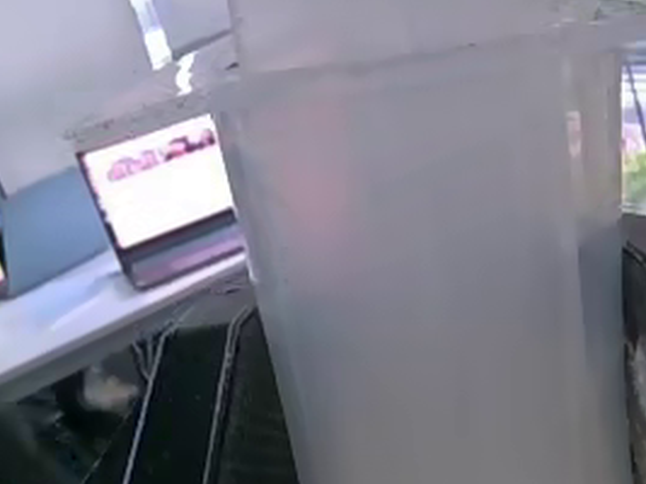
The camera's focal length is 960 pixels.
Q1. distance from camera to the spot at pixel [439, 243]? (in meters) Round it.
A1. 0.08 metres.

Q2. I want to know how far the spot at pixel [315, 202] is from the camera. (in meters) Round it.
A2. 0.08 metres.

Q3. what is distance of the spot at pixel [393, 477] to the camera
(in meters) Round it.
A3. 0.08 metres.

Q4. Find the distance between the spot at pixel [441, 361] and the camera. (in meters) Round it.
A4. 0.08 metres.

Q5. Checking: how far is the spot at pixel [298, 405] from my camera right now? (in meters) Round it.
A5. 0.08 metres.

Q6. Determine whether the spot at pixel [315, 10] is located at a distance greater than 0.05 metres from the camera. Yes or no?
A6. Yes.

